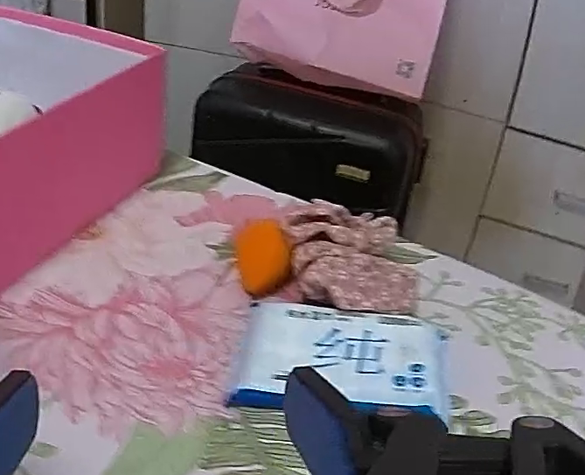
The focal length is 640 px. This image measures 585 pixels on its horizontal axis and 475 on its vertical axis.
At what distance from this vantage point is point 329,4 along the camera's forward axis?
3.131ft

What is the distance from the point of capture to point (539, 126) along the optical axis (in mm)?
1085

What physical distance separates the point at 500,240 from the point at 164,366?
0.99m

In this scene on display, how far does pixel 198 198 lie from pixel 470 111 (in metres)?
0.75

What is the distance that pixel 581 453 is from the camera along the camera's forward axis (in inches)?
3.35

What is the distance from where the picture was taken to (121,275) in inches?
16.48

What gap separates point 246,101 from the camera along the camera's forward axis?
1.00 meters

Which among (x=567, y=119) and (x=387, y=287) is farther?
(x=567, y=119)

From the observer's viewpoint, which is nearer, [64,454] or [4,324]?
[64,454]

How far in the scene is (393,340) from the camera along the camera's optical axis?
1.235 ft

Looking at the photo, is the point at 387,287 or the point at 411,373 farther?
the point at 387,287

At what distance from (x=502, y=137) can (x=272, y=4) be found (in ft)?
1.53

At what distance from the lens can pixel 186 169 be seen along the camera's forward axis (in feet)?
1.76

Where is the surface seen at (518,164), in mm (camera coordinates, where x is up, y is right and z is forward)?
(129, 416, 1136)

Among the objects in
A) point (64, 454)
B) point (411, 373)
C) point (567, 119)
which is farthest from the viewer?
point (567, 119)

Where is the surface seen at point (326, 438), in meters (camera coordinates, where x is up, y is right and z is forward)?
(-0.034, 0.007, 0.109)

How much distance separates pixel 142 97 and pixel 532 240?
95.2cm

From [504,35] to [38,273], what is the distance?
0.89 metres

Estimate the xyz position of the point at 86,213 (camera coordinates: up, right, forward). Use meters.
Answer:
(0.017, -0.145, 0.443)

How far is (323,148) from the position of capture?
3.179 ft

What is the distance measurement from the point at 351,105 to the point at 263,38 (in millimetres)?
171

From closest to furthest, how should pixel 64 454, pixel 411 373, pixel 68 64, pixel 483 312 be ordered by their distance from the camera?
1. pixel 64 454
2. pixel 411 373
3. pixel 483 312
4. pixel 68 64

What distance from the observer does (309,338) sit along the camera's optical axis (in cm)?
37.6
